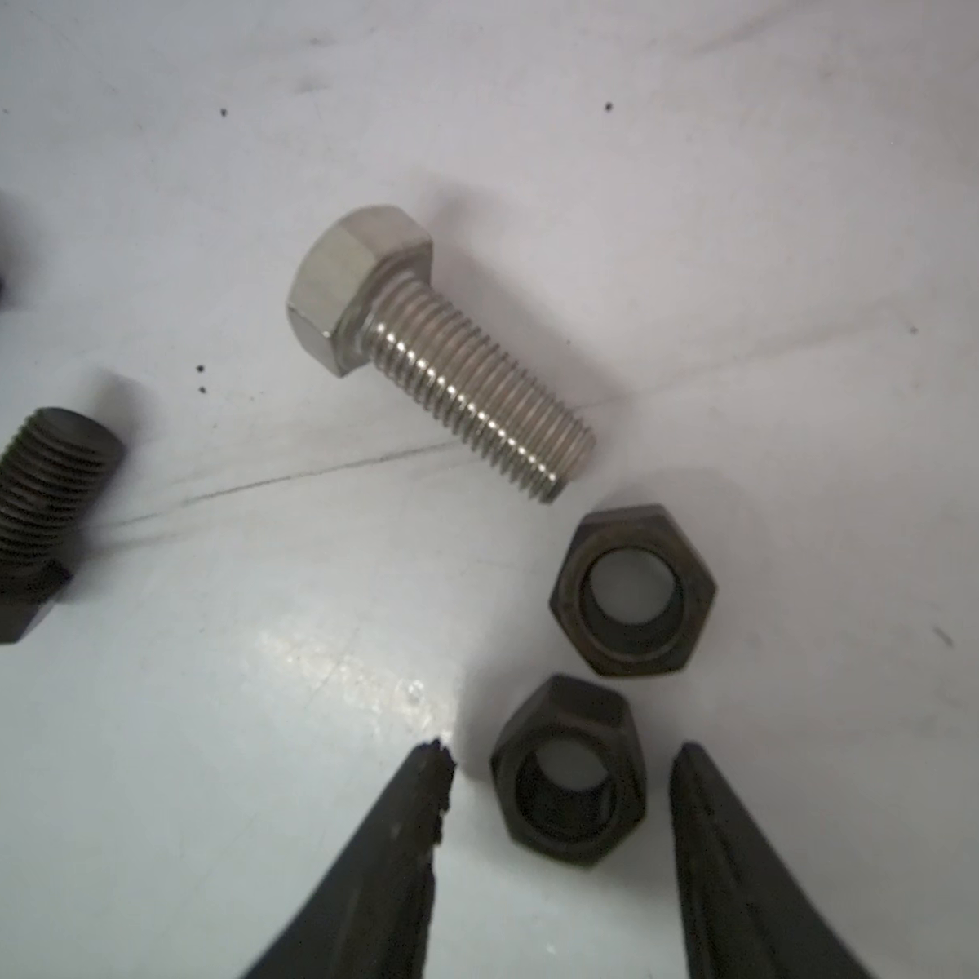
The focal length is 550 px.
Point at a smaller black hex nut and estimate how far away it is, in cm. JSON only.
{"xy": [569, 824], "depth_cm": 9.2}
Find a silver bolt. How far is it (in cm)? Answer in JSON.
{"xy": [368, 311], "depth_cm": 8.3}
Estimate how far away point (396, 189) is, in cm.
10.0
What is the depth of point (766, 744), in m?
0.095
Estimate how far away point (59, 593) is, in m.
0.114
